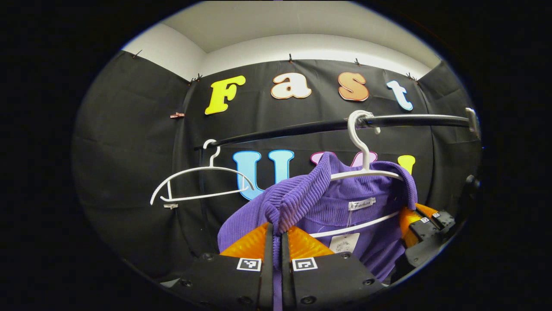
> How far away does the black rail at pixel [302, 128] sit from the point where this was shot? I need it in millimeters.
About 213 mm
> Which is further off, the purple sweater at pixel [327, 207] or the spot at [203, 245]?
The spot at [203, 245]
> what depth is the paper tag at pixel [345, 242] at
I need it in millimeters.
About 165 mm
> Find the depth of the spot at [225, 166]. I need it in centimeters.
About 76.0 cm
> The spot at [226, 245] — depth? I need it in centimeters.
About 12.6 cm
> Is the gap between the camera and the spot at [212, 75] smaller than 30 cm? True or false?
False
